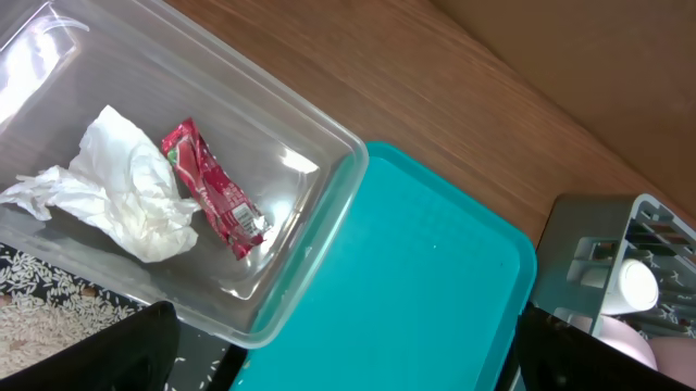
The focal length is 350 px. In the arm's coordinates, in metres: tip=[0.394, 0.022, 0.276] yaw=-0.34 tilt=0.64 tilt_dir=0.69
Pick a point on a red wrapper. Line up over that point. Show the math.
Red wrapper: pixel (213, 190)
Going straight down, the gripper lands at: (248, 251)
Gap right in the image ≈ -0.036 m
Gap up in the image ≈ 0.056 m
Image right, in the arm's axes = (cos(yaw), sin(yaw)) = (cos(-0.34), sin(-0.34)) = (0.943, -0.333)
Image up, in the arm's axes = (-sin(yaw), cos(yaw)) = (0.333, 0.943)
Move = gap right * image right + gap up * image up = -0.036 * (0.943, -0.333) + 0.056 * (0.333, 0.943) = (-0.015, 0.065) m
Goal = tip + move = (0.394, 0.022) + (-0.015, 0.065) = (0.379, 0.087) m
Length of the move = sqrt((-0.015)^2 + 0.065^2) = 0.067 m
Lined up to begin with (within 0.02 m)? 0.067 >= 0.02, so no
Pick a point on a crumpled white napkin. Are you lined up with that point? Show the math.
Crumpled white napkin: pixel (125, 184)
Going straight down, the gripper lands at: (248, 251)
Gap right in the image ≈ -0.104 m
Gap up in the image ≈ 0.059 m
Image right, in the arm's axes = (cos(yaw), sin(yaw)) = (cos(-0.34), sin(-0.34)) = (0.943, -0.333)
Image up, in the arm's axes = (-sin(yaw), cos(yaw)) = (0.333, 0.943)
Move = gap right * image right + gap up * image up = -0.104 * (0.943, -0.333) + 0.059 * (0.333, 0.943) = (-0.078, 0.090) m
Goal = tip + move = (0.394, 0.022) + (-0.078, 0.090) = (0.316, 0.112) m
Length of the move = sqrt((-0.078)^2 + 0.090^2) = 0.119 m
Lined up (within 0.02 m)? 0.119 >= 0.02, so no
